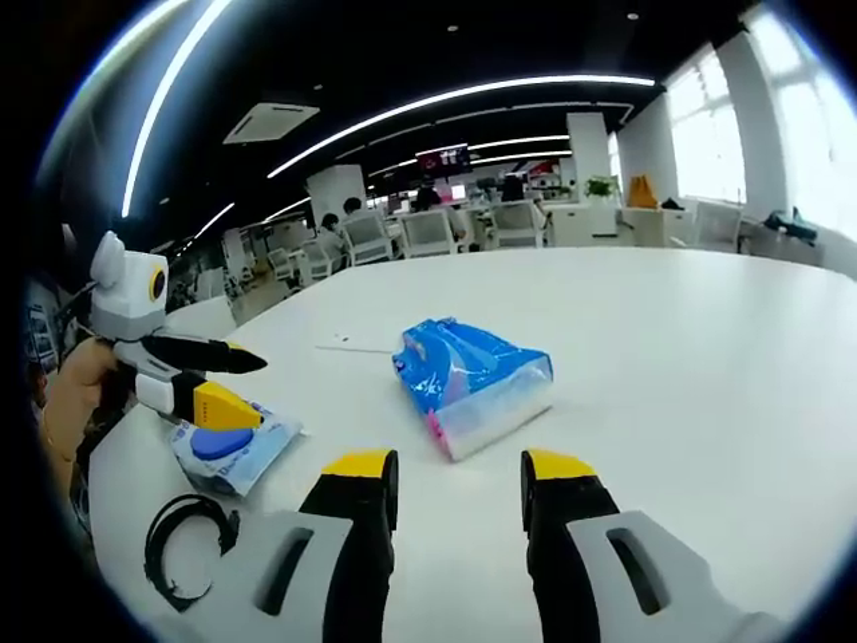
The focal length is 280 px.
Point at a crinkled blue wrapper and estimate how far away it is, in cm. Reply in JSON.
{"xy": [474, 385], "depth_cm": 19.5}
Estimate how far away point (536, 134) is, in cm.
463.9
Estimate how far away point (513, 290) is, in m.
0.542
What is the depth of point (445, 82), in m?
2.859
